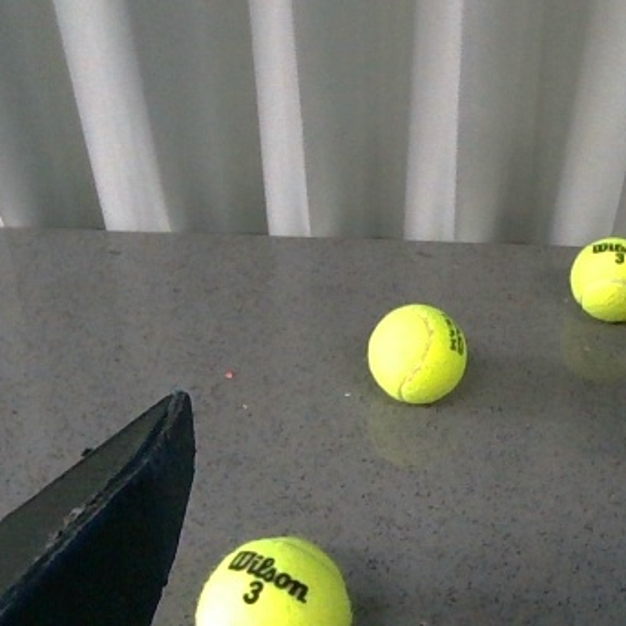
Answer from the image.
Operator: Relative move from jaws to the yellow ball at (276, 606)? Use m.
Robot: 0.068 metres left, 0.204 metres down, 0.115 metres forward
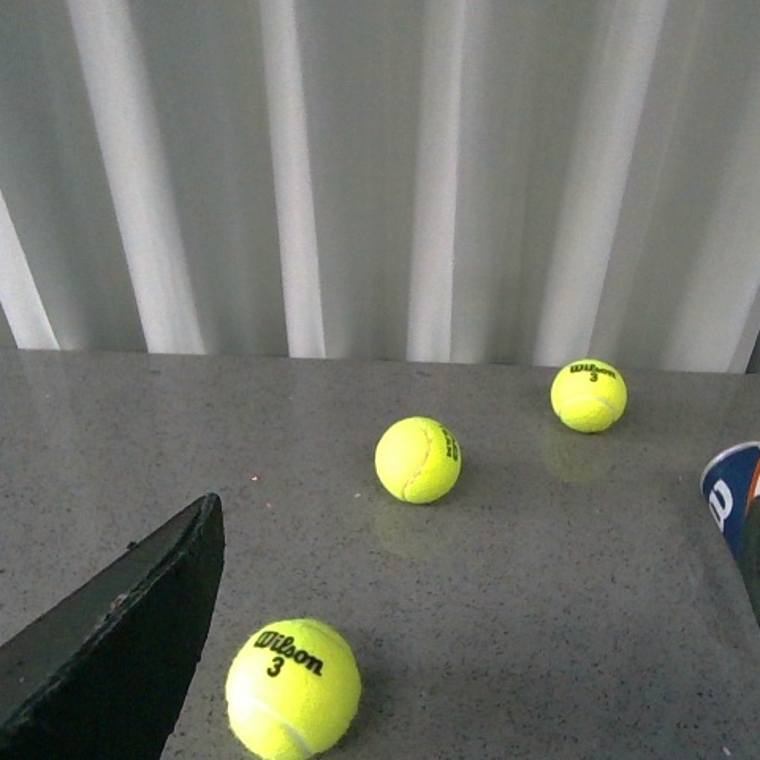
Operator: Relative move from jaws to the yellow ball at (295, 687)? Use m.
Robot: 0.068 metres left, 0.205 metres down, 0.112 metres forward
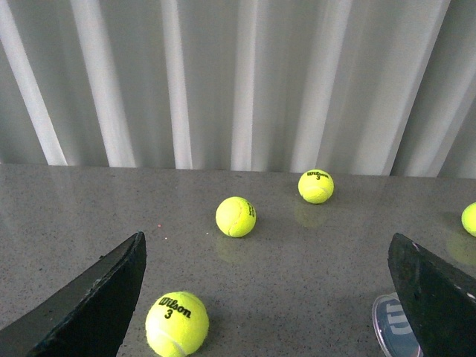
Operator: Relative move from jaws to the yellow ball at (177, 323)? Use m.
Robot: 0.070 metres left, 0.206 metres down, 0.113 metres forward
